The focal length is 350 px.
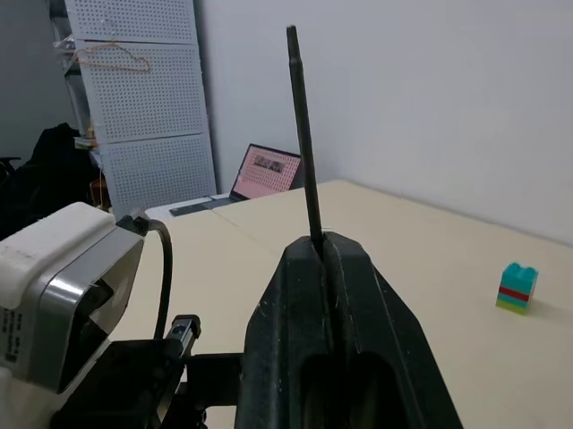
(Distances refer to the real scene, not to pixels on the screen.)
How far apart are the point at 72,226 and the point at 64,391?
0.052 metres

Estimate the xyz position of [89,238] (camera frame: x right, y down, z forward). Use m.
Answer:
(-0.062, 0.008, 0.112)

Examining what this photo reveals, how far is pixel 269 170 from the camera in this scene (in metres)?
1.112

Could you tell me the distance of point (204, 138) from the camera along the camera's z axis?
142.0 centimetres

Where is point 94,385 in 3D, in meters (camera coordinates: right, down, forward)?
(-0.067, 0.061, 0.125)

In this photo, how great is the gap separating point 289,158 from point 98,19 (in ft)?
2.573

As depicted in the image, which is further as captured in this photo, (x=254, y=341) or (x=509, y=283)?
(x=509, y=283)

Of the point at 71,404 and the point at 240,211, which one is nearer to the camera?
the point at 71,404

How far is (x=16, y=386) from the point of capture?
10.1 cm

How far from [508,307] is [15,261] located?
452 millimetres

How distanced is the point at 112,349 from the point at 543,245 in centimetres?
60.6

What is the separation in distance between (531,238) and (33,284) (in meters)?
0.658

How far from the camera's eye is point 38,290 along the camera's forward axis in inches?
3.59

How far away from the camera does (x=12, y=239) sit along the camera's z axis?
0.097 meters

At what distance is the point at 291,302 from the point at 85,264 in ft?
0.229

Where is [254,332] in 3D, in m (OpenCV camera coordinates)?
(-0.005, 0.022, 0.065)

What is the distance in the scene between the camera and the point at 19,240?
0.098 m

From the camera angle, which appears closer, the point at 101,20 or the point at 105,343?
the point at 105,343

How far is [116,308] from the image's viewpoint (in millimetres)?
130

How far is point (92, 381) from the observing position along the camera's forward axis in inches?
5.00

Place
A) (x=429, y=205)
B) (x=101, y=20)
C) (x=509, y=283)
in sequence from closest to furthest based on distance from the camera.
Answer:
(x=509, y=283) → (x=429, y=205) → (x=101, y=20)

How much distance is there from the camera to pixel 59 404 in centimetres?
11.7

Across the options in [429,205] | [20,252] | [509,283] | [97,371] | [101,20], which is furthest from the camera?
[101,20]
